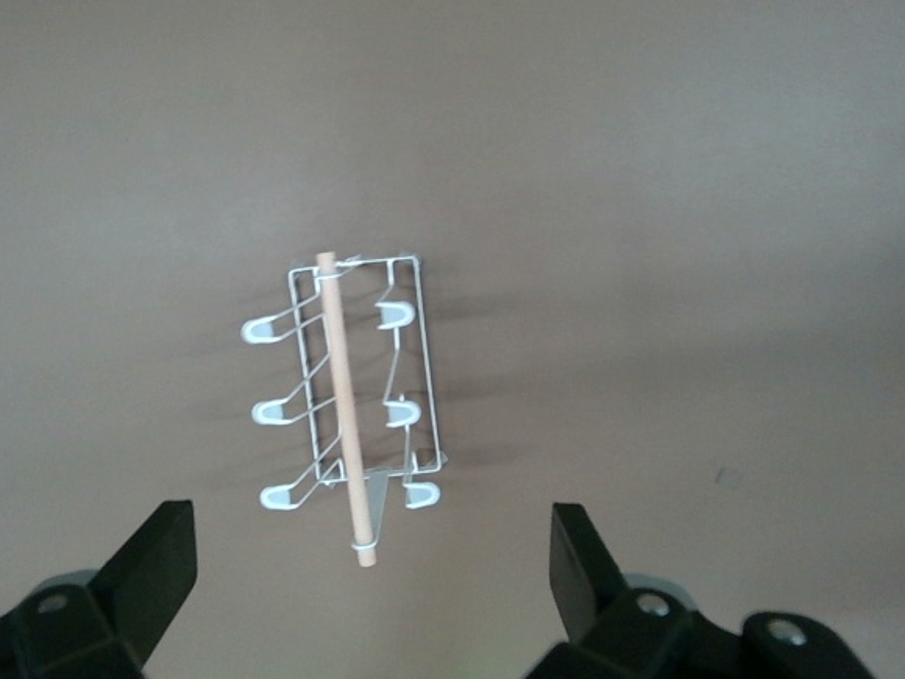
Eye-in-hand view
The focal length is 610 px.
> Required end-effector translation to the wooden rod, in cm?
Estimate: 5.2cm left, 7.6cm up and 29.6cm forward.
